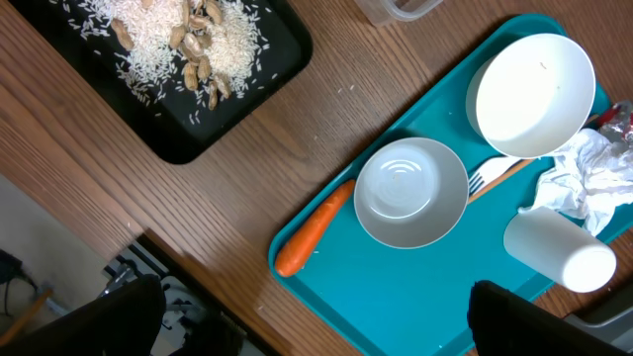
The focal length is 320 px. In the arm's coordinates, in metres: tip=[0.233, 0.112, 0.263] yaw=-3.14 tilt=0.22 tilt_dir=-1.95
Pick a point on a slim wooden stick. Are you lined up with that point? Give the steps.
Slim wooden stick: at (515, 167)
Where the gripper would land: (296, 148)
Gap right in the picture ≈ 0.256 m
Gap up in the picture ≈ -0.021 m
Picture right, in the arm's axes = (cos(yaw), sin(yaw)) = (cos(-3.14), sin(-3.14)) = (-1.000, -0.002)
Picture up, in the arm's axes = (-sin(yaw), cos(yaw)) = (0.002, -1.000)
Move = gap right * picture right + gap up * picture up = 0.256 * (-1.000, -0.002) + (-0.021) * (0.002, -1.000) = (-0.256, 0.020) m
Goal = tip + move = (0.233, 0.112) + (-0.256, 0.020) = (-0.023, 0.132) m
Length of the move = sqrt((-0.256)^2 + 0.020^2) = 0.257 m
Lined up (within 0.02 m)? 0.257 >= 0.02, so no
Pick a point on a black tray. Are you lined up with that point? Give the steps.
Black tray: at (179, 138)
Where the gripper would land: (296, 148)
Gap right in the picture ≈ -0.125 m
Gap up in the picture ≈ 0.009 m
Picture right, in the arm's axes = (cos(yaw), sin(yaw)) = (cos(-3.14), sin(-3.14)) = (-1.000, -0.002)
Picture up, in the arm's axes = (-sin(yaw), cos(yaw)) = (0.002, -1.000)
Move = gap right * picture right + gap up * picture up = -0.125 * (-1.000, -0.002) + 0.009 * (0.002, -1.000) = (0.125, -0.009) m
Goal = tip + move = (0.233, 0.112) + (0.125, -0.009) = (0.358, 0.103) m
Length of the move = sqrt(0.125^2 + (-0.009)^2) = 0.125 m
Lined up (within 0.02 m)? 0.125 >= 0.02, so no
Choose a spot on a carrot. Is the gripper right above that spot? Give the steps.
Carrot: at (293, 256)
Where the gripper would land: (296, 148)
Gap right in the picture ≈ -0.004 m
Gap up in the picture ≈ -0.118 m
Picture right, in the arm's axes = (cos(yaw), sin(yaw)) = (cos(-3.14), sin(-3.14)) = (-1.000, -0.002)
Picture up, in the arm's axes = (-sin(yaw), cos(yaw)) = (0.002, -1.000)
Move = gap right * picture right + gap up * picture up = -0.004 * (-1.000, -0.002) + (-0.118) * (0.002, -1.000) = (0.004, 0.118) m
Goal = tip + move = (0.233, 0.112) + (0.004, 0.118) = (0.237, 0.230) m
Length of the move = sqrt(0.004^2 + 0.118^2) = 0.118 m
Lined up (within 0.02 m)? 0.118 >= 0.02, so no
